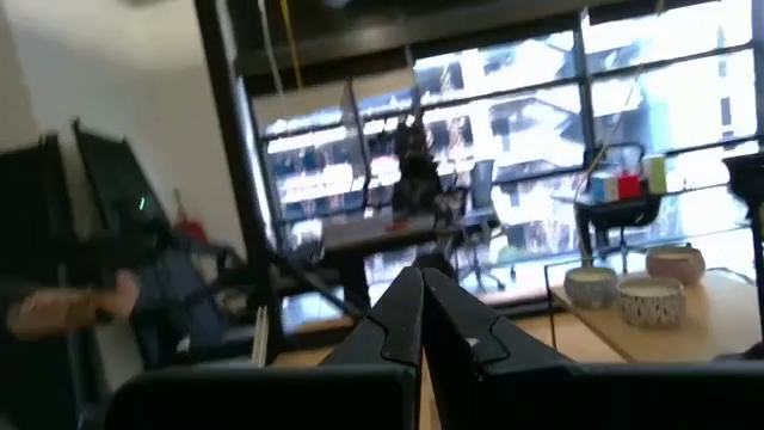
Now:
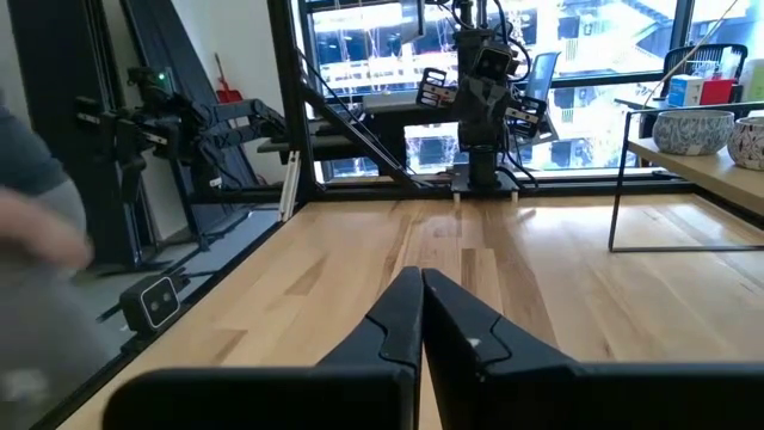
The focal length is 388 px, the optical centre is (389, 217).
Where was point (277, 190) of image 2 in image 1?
[247, 346]
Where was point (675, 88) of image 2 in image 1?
[595, 186]
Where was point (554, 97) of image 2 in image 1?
[497, 192]
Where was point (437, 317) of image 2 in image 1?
on the gripper
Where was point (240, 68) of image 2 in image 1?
[199, 202]
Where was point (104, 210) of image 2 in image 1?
[48, 365]
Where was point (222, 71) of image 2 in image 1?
[182, 204]
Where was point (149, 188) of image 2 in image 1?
[103, 331]
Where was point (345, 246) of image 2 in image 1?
hidden
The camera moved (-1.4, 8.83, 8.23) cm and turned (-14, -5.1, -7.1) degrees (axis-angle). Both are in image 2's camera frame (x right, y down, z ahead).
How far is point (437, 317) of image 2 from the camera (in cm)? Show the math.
In image 1: it moves with the camera, so can't triangulate
Estimated depth ~ 8.3 cm
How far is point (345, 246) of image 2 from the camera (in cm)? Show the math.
In image 1: hidden, so can't triangulate
Estimated depth ~ 59.5 cm
